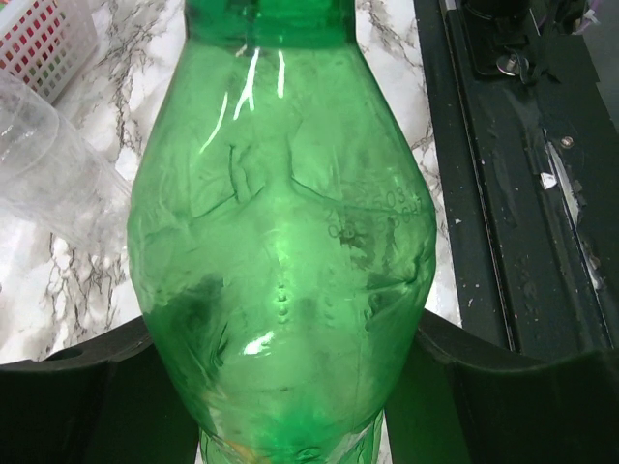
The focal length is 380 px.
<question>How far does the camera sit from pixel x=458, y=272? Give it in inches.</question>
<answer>11.7</answer>
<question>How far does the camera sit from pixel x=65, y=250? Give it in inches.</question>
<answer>12.9</answer>
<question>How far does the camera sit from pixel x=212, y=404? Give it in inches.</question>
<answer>2.8</answer>
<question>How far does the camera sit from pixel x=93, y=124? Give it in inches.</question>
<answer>15.2</answer>
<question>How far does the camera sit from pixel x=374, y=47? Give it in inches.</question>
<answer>15.9</answer>
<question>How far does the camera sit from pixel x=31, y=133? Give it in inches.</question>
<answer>8.0</answer>
